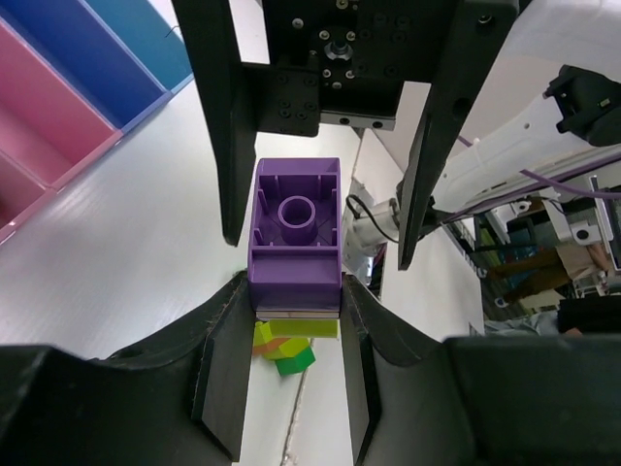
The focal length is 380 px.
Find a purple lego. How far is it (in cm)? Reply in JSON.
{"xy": [294, 249], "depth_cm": 13.0}
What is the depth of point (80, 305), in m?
0.298
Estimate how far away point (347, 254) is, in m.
0.615
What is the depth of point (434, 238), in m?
0.960
